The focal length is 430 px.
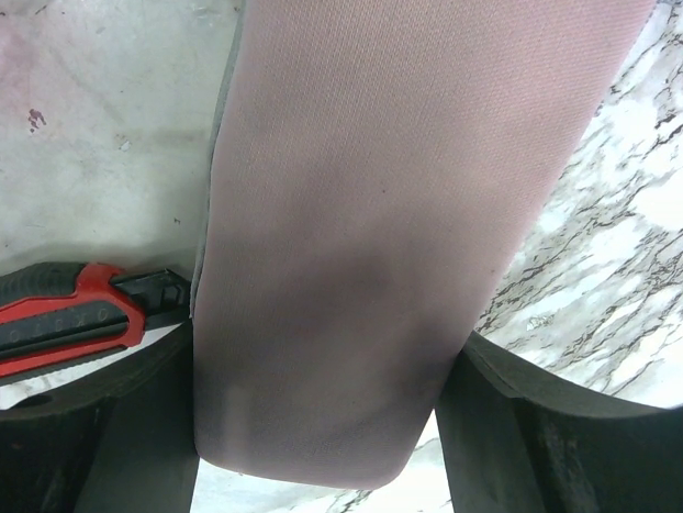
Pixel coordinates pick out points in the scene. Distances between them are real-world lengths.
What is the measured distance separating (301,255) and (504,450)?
5.3cm

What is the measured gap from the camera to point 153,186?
5.05 inches

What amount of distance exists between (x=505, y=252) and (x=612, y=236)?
0.099 meters

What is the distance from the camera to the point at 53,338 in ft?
0.433

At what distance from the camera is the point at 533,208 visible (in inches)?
3.38

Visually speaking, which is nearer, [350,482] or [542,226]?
[350,482]

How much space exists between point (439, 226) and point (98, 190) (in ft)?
0.332

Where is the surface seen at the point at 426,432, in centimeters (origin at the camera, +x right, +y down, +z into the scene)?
(4.0, 8.2, 19.9)

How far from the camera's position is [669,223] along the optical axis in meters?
0.162

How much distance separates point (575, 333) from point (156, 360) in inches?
6.55

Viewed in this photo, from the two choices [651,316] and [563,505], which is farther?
[651,316]

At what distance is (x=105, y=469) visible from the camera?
0.074 m

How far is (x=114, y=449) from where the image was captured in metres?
0.076

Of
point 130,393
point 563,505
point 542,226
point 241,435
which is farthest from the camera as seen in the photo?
point 542,226

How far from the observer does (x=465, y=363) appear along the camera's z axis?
0.329 ft

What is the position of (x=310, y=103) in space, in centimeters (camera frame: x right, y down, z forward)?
(-0.5, -2.6, 7.5)

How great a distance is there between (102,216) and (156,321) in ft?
0.117

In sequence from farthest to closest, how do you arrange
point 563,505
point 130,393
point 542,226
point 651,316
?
point 651,316 > point 542,226 > point 130,393 > point 563,505

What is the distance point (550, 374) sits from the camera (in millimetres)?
87

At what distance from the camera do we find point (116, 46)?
110 mm

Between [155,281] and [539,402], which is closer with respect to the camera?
[539,402]

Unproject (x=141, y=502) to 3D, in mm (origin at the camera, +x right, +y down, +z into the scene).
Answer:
(-40, 50, 86)
